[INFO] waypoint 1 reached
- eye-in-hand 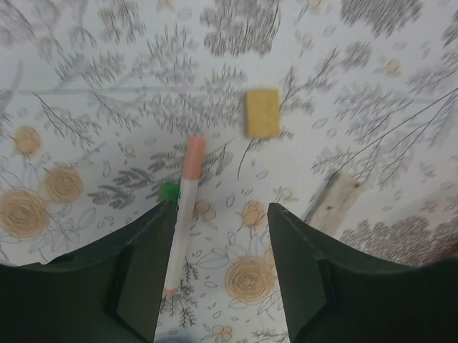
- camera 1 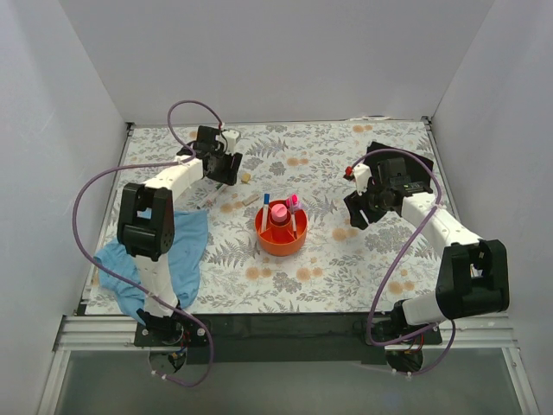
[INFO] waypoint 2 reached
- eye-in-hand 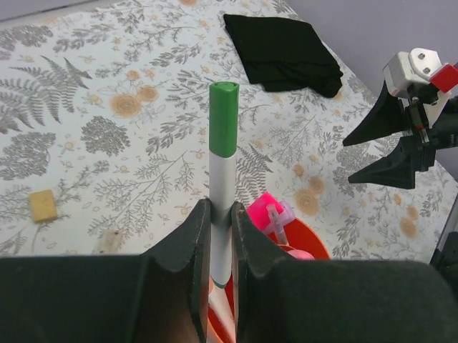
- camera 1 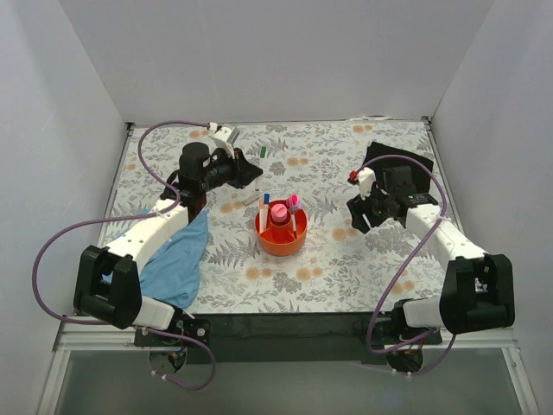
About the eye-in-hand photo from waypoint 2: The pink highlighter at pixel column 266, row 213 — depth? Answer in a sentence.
That's 274 millimeters.
